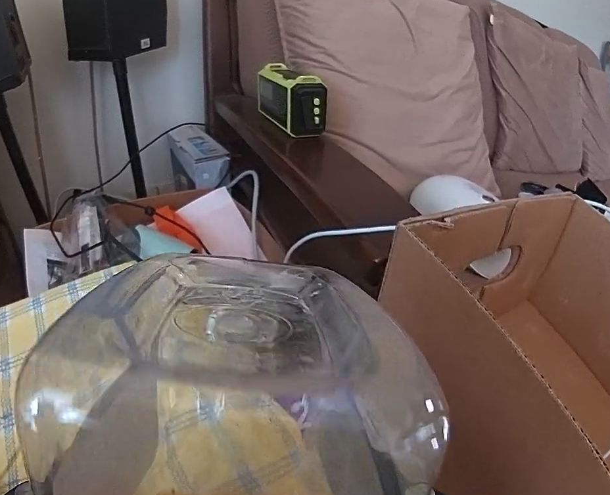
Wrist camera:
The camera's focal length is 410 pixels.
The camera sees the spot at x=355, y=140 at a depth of 70.2cm.
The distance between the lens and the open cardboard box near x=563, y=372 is 33.8cm.
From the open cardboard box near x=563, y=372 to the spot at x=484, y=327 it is 24.6cm.
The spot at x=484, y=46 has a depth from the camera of 95.1cm.
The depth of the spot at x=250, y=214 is 64.3cm.
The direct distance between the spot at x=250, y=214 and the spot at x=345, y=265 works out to 27.0cm.
